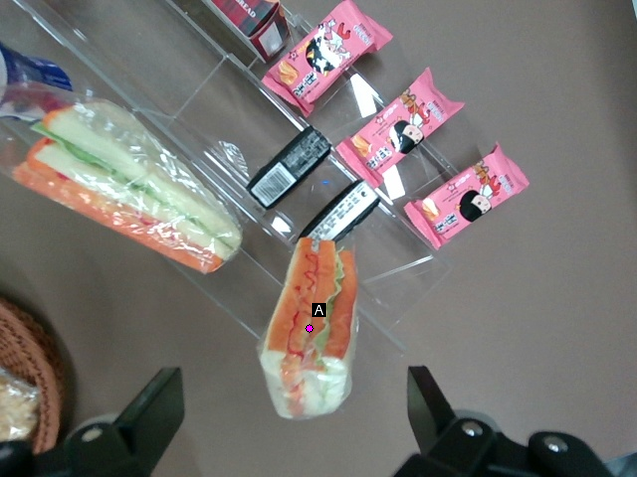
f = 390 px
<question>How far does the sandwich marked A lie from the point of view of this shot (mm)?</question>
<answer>221 mm</answer>
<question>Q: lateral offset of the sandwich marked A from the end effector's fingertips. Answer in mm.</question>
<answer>right 2 mm</answer>
